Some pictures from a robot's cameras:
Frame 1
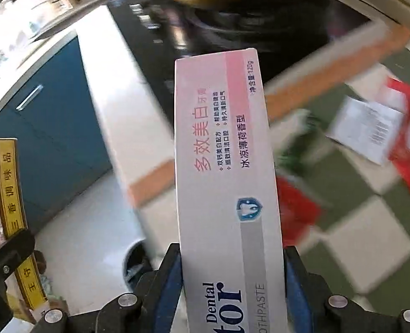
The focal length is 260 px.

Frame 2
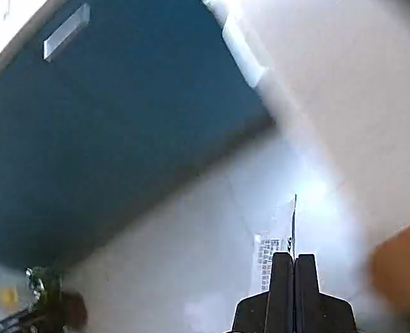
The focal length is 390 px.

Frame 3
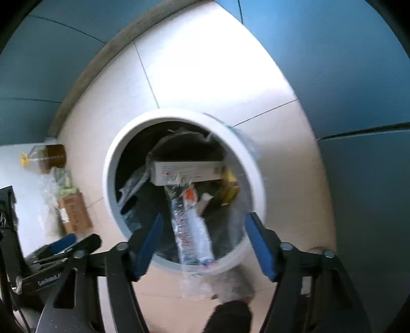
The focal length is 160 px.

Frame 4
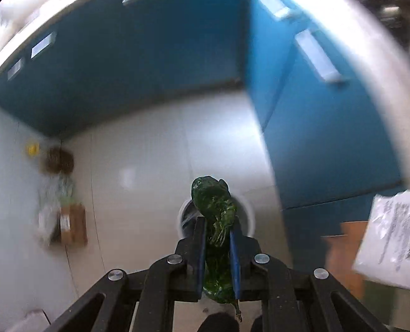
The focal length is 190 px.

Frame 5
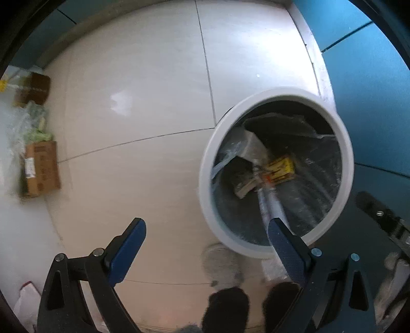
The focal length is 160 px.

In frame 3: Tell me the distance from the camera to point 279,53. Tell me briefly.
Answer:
Measured from the camera, point 279,53 is 0.221 m away.
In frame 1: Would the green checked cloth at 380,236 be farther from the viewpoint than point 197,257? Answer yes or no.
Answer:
yes
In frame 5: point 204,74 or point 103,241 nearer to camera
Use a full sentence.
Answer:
Between point 204,74 and point 103,241, the lens is nearest to point 204,74.
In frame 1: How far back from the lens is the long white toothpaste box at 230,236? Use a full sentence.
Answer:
The long white toothpaste box at 230,236 appears at a camera distance of 0.100 m.
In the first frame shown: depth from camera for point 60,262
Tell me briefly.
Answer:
The depth of point 60,262 is 1.205 m.
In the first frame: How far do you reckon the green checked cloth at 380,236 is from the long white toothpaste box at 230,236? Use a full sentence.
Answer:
The Euclidean distance from the green checked cloth at 380,236 to the long white toothpaste box at 230,236 measures 0.197 m.
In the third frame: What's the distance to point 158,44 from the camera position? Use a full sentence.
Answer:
Seen from the camera, point 158,44 lies at a depth of 0.371 m.
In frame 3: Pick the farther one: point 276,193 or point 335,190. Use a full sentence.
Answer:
As for point 276,193 and point 335,190, the farther away is point 276,193.
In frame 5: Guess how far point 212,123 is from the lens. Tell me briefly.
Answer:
The photo places point 212,123 at a depth of 0.337 m.
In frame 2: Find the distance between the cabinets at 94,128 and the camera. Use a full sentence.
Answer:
The cabinets at 94,128 lie at roughly 0.966 m from the camera.
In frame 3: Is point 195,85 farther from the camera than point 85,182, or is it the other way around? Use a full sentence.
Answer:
Between point 195,85 and point 85,182, the one lying at greater depth is point 85,182.
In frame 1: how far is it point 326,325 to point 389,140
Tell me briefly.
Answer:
The distance separating point 326,325 and point 389,140 is roughly 0.261 m.
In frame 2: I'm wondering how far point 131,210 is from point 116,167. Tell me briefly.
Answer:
distance from point 116,167 to point 131,210 is roughly 0.224 m
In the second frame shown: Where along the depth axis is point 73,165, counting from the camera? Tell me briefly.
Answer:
Point 73,165 has a depth from the camera of 1.038 m.
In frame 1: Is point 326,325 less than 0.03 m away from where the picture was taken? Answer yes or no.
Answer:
no
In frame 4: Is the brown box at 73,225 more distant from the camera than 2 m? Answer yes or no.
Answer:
no
